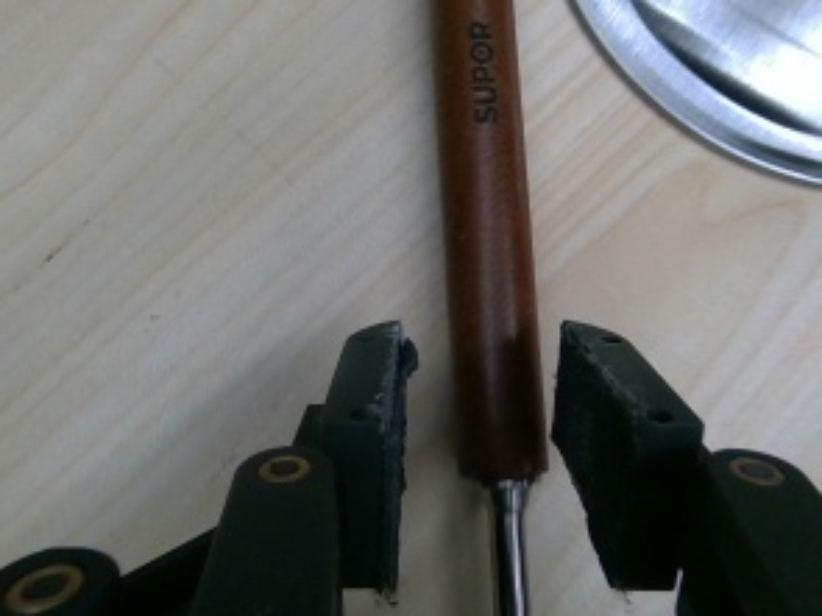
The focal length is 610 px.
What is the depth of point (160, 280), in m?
0.133
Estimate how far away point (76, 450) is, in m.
0.128
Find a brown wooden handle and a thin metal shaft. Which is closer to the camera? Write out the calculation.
Brown wooden handle: pixel (489, 210), depth: about 11.8 cm
Thin metal shaft: pixel (511, 572), depth: about 9.8 cm
Depths: 9.8 < 11.8
Closer: thin metal shaft
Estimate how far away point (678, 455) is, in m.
0.073
